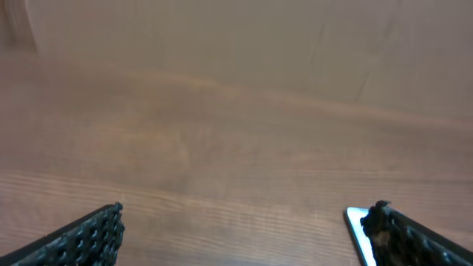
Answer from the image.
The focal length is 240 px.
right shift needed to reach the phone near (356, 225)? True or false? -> True
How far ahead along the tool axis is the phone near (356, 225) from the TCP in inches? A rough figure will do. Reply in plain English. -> Ignoring sideways offset, the phone near (356, 225) is ahead of the fingertips along the gripper's pointing direction by 6 inches.
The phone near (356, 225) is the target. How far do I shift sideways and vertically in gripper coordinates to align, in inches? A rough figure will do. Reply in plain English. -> Aligning the claw with the phone near (356, 225) in the tool frame takes 6 inches right and 6 inches down.
